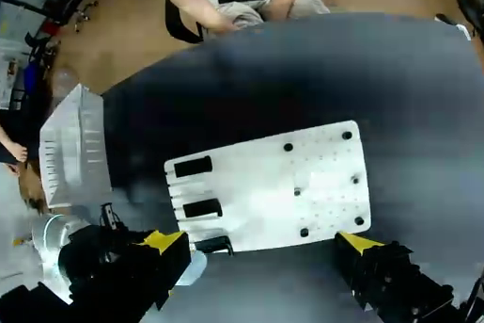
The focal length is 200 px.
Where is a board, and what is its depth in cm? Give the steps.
Pixel: (288, 183)
Endpoints: (259, 138), (280, 246)
Span in the image = √((280 - 259)² + (246 - 138)²) = 110 px
Real span ≈ 15.8 cm
Distance from the camera = focal length · real span / span in the image = 200 · 15.8 / 110 = 28.7 cm
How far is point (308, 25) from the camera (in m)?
0.25
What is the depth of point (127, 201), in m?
0.32
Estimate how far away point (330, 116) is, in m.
0.26
